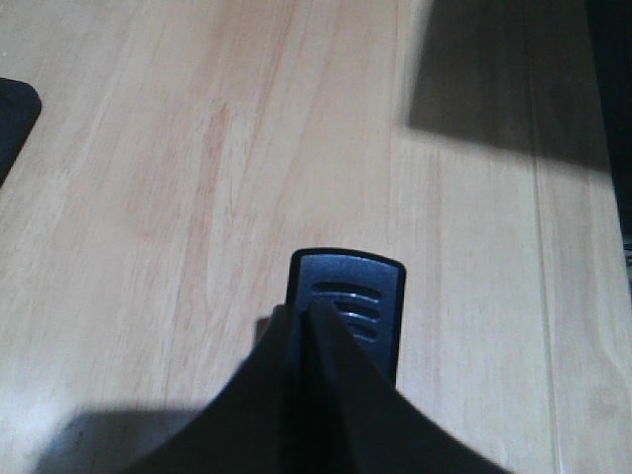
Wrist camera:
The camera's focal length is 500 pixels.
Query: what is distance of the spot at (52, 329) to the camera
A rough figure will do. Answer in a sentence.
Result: The spot at (52, 329) is at a depth of 21 centimetres.
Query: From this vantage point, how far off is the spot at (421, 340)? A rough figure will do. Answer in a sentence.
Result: Seen from the camera, the spot at (421, 340) lies at a depth of 21 centimetres.
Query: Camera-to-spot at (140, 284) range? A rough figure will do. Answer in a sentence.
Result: The spot at (140, 284) appears at a camera distance of 22 centimetres.
